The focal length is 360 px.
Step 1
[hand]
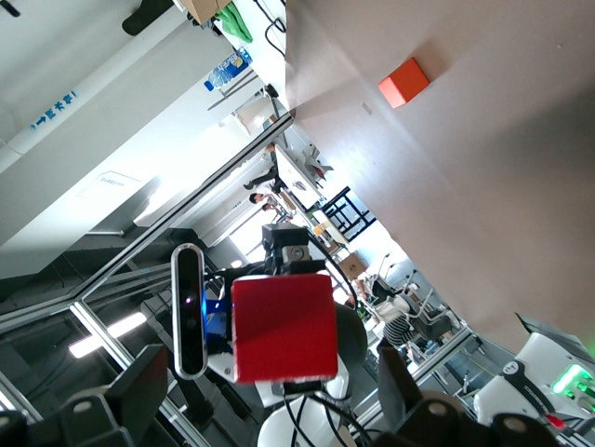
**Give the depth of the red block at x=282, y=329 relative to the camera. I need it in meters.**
About 0.20 m

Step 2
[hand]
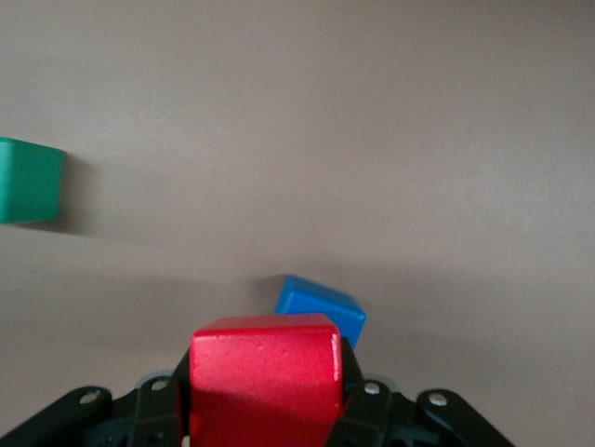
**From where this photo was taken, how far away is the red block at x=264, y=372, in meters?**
About 0.13 m

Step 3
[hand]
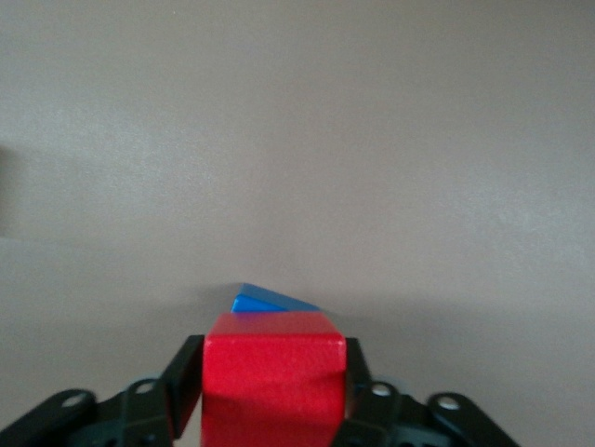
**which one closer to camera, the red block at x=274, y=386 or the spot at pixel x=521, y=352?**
The red block at x=274, y=386

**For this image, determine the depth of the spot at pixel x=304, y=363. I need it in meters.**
About 0.13 m

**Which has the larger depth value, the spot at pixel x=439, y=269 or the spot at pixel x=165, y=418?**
The spot at pixel x=439, y=269

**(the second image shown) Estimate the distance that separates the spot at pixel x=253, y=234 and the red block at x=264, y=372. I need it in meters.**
About 0.15 m

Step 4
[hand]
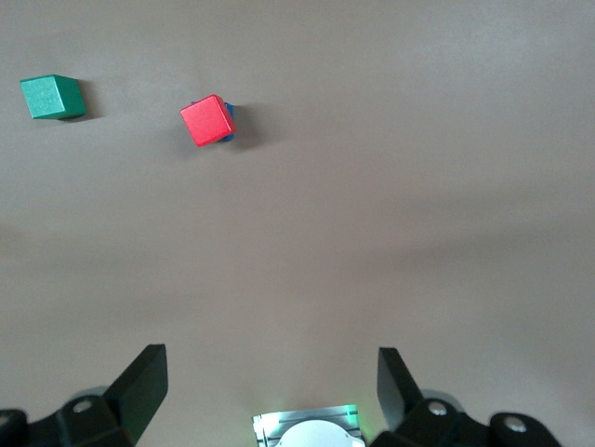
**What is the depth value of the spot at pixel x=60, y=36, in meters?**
About 0.51 m

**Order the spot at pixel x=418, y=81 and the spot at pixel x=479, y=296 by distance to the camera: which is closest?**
The spot at pixel x=418, y=81

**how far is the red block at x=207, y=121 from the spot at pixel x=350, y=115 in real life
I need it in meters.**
About 0.21 m

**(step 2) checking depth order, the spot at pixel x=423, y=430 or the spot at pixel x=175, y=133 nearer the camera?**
The spot at pixel x=423, y=430

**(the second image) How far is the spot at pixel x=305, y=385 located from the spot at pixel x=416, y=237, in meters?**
About 0.17 m

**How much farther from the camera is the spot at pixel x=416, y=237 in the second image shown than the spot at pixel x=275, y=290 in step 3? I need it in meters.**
0.05 m

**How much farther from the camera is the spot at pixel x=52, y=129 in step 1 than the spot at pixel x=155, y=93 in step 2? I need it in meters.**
2.27 m

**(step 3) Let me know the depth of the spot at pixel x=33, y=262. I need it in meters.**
About 0.21 m

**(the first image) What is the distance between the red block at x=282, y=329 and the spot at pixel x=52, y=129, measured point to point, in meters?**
About 2.99 m

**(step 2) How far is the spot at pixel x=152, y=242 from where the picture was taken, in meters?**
About 0.26 m

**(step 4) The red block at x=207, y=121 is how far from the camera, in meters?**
About 0.44 m

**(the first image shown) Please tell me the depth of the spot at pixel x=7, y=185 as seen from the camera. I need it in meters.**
About 2.52 m

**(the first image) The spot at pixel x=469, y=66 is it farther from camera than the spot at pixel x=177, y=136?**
No

